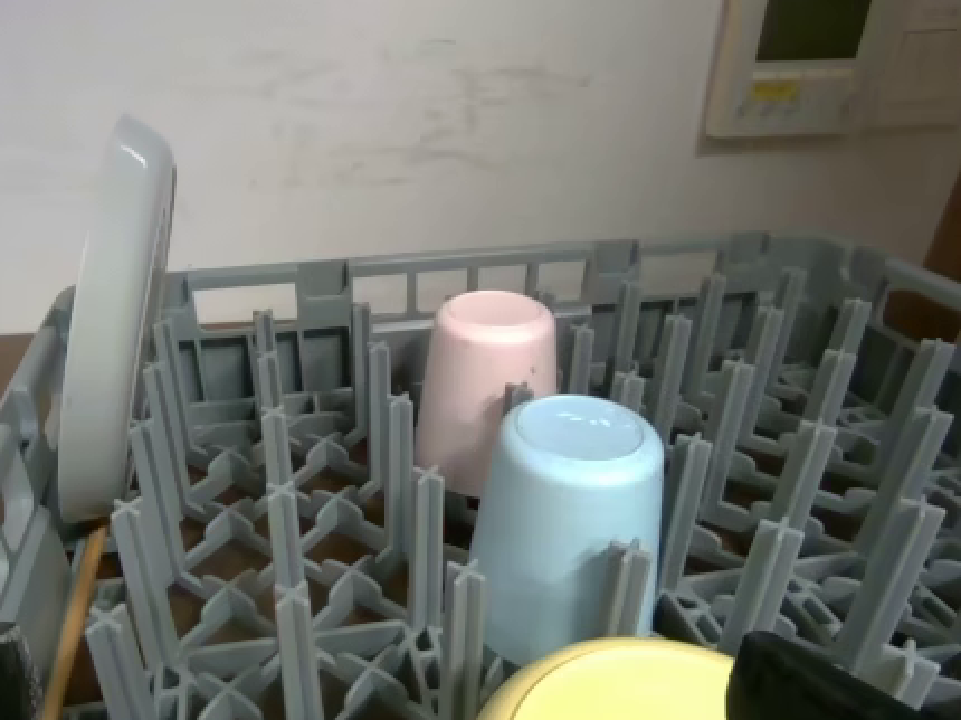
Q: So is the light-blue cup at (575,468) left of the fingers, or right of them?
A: right
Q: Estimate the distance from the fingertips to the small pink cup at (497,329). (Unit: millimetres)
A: 251
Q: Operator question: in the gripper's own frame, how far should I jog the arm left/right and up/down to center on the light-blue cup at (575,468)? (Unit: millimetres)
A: right: 63, down: 47
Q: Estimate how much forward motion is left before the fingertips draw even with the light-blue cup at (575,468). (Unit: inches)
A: 5.3
